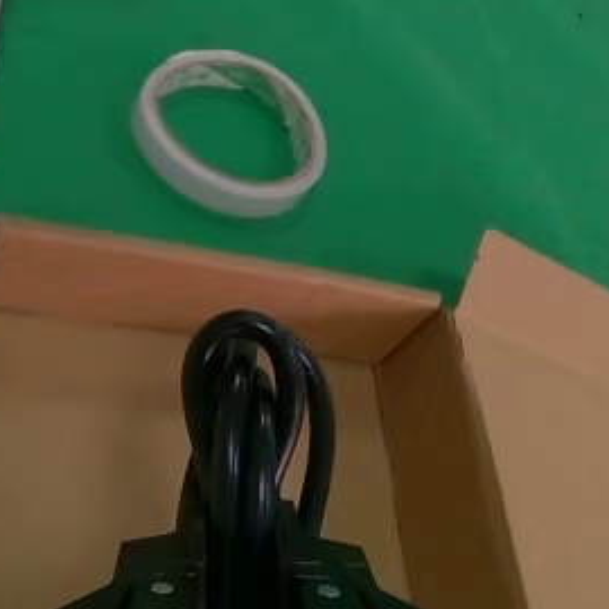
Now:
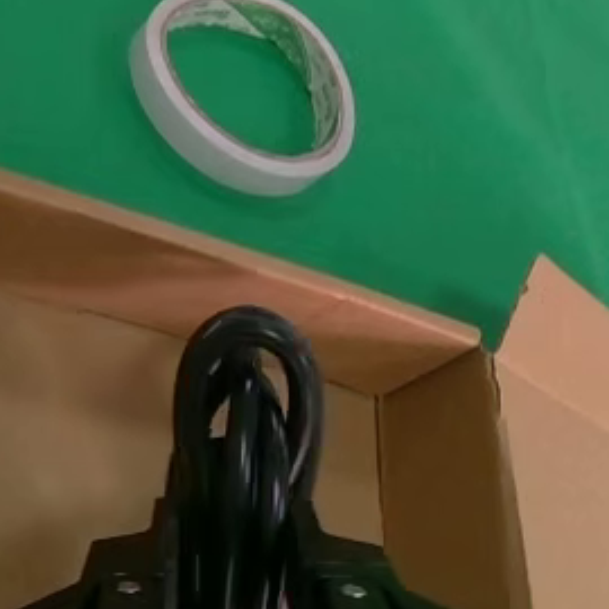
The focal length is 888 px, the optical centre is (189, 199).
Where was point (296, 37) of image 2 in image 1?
[268, 84]
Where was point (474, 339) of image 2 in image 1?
[436, 302]
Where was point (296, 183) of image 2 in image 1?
[281, 203]
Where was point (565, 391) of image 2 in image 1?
[525, 337]
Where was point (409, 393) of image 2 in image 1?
[396, 358]
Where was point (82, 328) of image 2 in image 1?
[120, 339]
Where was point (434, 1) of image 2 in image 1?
[389, 33]
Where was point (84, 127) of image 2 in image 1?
[102, 184]
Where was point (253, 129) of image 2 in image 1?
[241, 165]
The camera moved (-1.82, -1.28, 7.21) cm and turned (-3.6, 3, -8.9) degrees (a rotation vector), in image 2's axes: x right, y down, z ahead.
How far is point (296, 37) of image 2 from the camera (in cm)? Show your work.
Same point in image 1: (268, 84)
Lens distortion: small
Without the rotation = (268, 84) rotated by (3.6, -3, 8.9) degrees = (243, 38)
Parallax in x = 243 - 296 = -53 px
Pixels from centre = 243 - 189 = 54 px
Depth = (focal length · move right - pixels from centre · move ahead) / parallax = (888 · (-1.82) - 54 · 7.21) / (-53) = (-1616.16 - 389.34) / (-53) = -2005.5 / (-53) = 37.8 cm
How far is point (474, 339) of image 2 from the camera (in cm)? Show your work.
Same point in image 1: (436, 302)
Lens distortion: small
Without the rotation = (436, 302) rotated by (3.6, -3, 8.9) degrees = (371, 278)
Parallax in x = 371 - 474 = -103 px
Pixels from centre = 371 - 189 = 182 px
Depth = (focal length · move right - pixels from centre · move ahead) / parallax = (888 · (-1.82) - 182 · 7.21) / (-103) = (-1616.16 - 1312.22) / (-103) = -2928.38 / (-103) = 28.4 cm
